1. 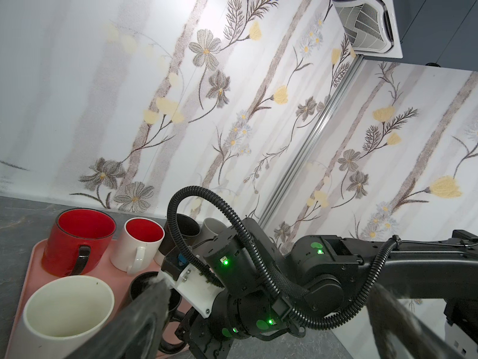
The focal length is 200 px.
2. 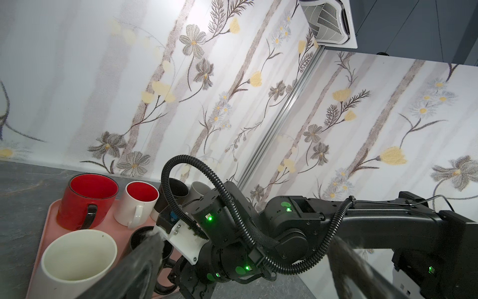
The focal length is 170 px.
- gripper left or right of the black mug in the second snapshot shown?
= right
